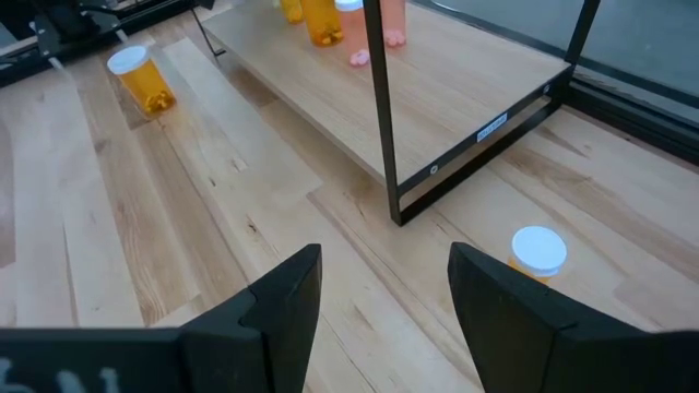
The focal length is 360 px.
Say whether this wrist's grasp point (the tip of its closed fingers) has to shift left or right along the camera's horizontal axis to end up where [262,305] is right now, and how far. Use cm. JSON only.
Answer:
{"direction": "left", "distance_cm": 2.8}

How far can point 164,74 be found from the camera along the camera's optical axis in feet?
1.634

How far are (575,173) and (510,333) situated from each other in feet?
0.868

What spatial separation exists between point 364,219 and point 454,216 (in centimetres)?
7.2

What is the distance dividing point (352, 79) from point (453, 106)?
0.103 m

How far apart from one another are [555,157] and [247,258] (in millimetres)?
268

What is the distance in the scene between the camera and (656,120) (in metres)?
0.286

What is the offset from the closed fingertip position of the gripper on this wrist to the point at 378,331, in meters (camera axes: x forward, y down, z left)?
(0.123, 0.069, -0.005)

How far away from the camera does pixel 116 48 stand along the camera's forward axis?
1.899 ft

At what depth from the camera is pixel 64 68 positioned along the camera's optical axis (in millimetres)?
562

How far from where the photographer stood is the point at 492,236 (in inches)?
10.32

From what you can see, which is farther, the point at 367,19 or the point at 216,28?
the point at 216,28

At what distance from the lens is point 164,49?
548 mm

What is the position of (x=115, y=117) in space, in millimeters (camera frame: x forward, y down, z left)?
(448, -103, 305)

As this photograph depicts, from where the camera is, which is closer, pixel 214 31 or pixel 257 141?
pixel 257 141

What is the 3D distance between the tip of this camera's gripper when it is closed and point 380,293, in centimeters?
14.8

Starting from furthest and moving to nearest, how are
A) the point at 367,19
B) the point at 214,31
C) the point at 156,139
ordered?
the point at 214,31 > the point at 156,139 > the point at 367,19

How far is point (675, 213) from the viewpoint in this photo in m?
0.250

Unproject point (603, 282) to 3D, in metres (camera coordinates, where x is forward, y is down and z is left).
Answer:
(0.229, 0.055, -0.162)

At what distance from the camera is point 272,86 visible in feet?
1.160

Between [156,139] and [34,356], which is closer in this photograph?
[34,356]

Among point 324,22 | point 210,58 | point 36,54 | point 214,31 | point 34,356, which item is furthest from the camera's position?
point 36,54

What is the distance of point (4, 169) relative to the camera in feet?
1.356

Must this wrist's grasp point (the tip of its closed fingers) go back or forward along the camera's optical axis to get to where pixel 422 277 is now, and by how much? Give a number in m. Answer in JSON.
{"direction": "forward", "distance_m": 0.141}

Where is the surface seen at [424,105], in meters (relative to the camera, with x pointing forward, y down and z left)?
(0.296, -0.077, -0.058)

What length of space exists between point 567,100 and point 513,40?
0.253 ft

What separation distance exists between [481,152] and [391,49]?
140 mm
